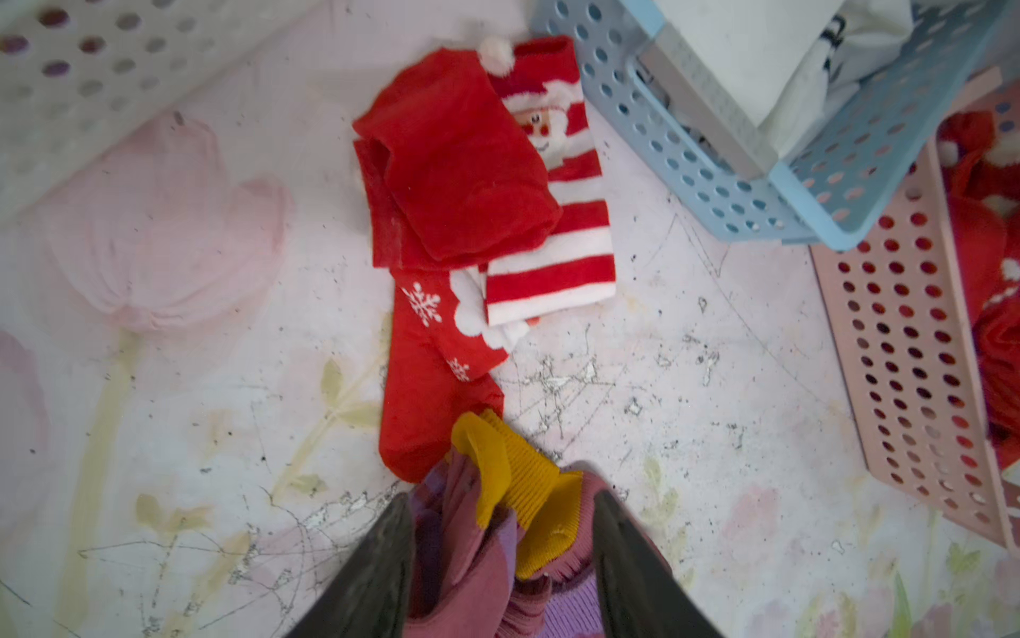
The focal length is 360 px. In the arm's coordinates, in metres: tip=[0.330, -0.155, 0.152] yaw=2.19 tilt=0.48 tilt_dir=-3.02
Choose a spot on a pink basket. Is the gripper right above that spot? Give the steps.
Pink basket: at (890, 284)
Where the gripper would land: (453, 388)
Gap right in the image ≈ 0.288 m
Gap up in the image ≈ 0.058 m
Image right, in the arm's axes = (cos(yaw), sin(yaw)) = (cos(2.19), sin(2.19)) = (-0.580, 0.814)
Image up, in the arm's axes = (-sin(yaw), cos(yaw)) = (-0.814, -0.580)
Move = gap right * image right + gap up * image up = 0.288 * (-0.580, 0.814) + 0.058 * (-0.814, -0.580) = (-0.214, 0.201) m
Goal = tip + move = (0.330, -0.155) + (-0.214, 0.201) = (0.116, 0.046) m
Distance to move = sqrt((-0.214)^2 + 0.201^2) = 0.294 m
Lined up (within 0.02 m)? 0.294 >= 0.02, so no
